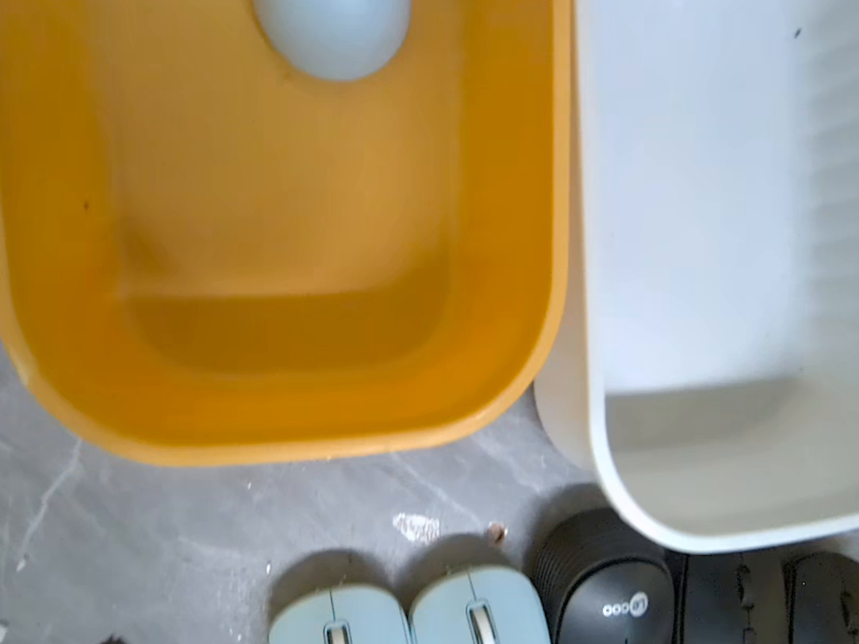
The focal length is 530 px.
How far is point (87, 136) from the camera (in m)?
0.19
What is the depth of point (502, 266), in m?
0.19
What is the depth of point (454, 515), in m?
0.24
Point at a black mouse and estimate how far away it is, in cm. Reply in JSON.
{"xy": [600, 577], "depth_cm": 21.9}
